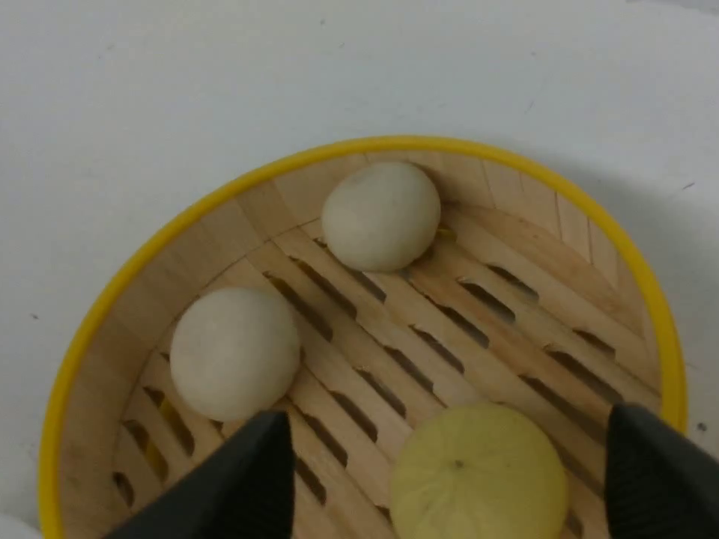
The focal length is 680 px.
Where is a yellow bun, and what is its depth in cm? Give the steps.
Pixel: (478, 471)
Edges: (392, 470), (566, 470)
Apparent size = 566 - 392 = 174 px
Actual size: about 5.5 cm
Distance = focal length * actual size / apparent size = 680 * 5.5 / 174 = 21.5 cm
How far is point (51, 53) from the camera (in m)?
0.562
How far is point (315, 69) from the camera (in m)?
0.465
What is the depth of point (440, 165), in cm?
29.9
